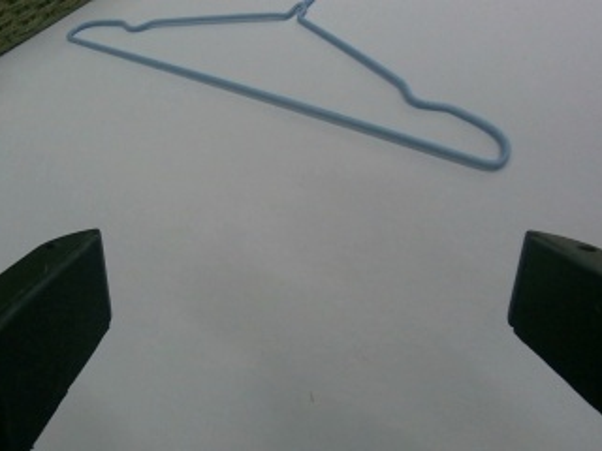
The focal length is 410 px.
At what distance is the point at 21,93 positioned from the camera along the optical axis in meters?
0.328

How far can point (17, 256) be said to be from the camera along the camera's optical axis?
23.0 cm

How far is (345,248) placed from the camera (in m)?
0.217

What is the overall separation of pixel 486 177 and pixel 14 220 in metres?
0.287

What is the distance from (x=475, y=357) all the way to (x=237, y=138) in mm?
188

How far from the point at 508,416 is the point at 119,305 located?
7.26 inches

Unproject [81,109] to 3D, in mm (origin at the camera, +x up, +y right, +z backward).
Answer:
(91, -172, -306)

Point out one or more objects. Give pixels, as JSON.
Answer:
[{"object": "hanger", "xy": [313, 104]}]

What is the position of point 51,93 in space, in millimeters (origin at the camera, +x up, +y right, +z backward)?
(111, -208, -323)

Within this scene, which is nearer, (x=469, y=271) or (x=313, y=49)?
(x=469, y=271)

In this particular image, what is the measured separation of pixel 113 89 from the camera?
0.319m

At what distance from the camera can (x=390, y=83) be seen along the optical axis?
29.0 cm

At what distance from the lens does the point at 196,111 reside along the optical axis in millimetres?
293

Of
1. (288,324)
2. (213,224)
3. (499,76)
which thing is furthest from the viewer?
(499,76)

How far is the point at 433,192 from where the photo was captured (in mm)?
232

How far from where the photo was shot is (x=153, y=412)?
0.578 feet

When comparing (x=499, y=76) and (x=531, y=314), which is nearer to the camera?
(x=531, y=314)
